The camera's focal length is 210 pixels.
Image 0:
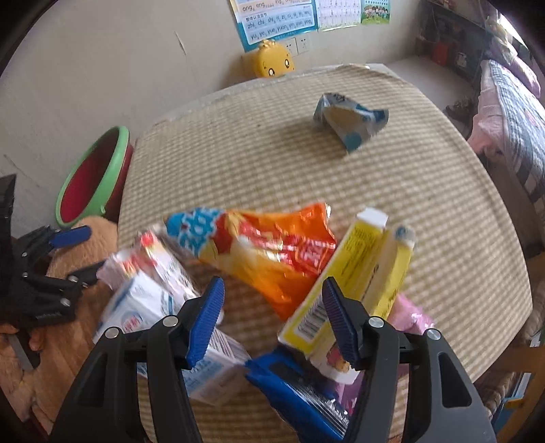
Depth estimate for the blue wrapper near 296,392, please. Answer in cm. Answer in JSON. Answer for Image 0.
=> {"value_cm": 9.3}
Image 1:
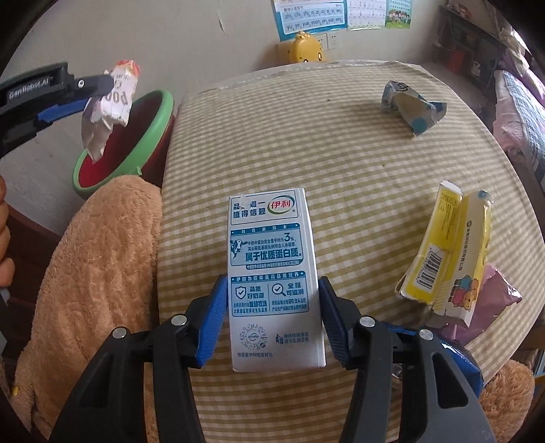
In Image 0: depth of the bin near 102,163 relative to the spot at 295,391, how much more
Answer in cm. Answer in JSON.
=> {"value_cm": 27.3}
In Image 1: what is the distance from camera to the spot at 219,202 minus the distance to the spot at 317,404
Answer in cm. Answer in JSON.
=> {"value_cm": 8.3}
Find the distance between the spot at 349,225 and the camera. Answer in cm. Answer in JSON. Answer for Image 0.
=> {"value_cm": 18.6}
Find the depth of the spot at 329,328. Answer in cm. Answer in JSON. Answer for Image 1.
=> {"value_cm": 8.7}
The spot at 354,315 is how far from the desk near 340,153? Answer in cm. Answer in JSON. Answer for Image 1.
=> {"value_cm": 17.3}
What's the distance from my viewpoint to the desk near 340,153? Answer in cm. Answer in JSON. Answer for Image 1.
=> {"value_cm": 20.2}
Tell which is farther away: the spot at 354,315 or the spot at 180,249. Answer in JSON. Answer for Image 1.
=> {"value": "spot at 180,249"}
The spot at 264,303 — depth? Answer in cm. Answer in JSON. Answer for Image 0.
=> {"value_cm": 17.5}
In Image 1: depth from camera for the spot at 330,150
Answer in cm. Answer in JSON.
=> {"value_cm": 20.5}
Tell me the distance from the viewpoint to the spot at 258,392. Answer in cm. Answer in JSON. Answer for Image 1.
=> {"value_cm": 13.0}
